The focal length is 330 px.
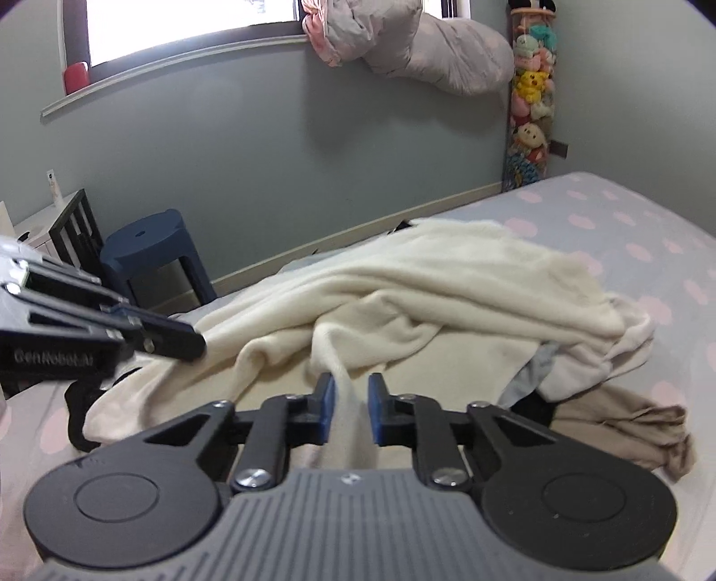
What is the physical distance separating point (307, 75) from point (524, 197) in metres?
0.848

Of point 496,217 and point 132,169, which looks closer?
point 496,217

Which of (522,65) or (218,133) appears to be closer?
(218,133)

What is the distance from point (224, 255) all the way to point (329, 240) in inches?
18.15

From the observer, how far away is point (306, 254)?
1425mm

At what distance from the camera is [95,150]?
0.745 m

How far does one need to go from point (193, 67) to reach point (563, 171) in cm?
193.2

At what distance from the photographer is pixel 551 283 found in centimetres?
30.6

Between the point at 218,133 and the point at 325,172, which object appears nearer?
the point at 218,133

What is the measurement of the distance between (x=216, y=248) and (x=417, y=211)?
96.7cm

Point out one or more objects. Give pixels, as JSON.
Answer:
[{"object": "bed", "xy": [648, 233]}, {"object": "window", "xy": [178, 22]}]

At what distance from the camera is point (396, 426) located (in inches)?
3.50

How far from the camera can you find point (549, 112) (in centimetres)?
139.2

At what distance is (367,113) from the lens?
1184 mm

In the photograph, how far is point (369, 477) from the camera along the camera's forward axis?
5.7cm

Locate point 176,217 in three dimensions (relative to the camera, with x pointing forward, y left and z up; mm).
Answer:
(831, 499, 235)

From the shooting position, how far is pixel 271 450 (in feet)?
0.217

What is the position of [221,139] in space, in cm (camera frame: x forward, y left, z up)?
(97.5, 44.5, 54.7)
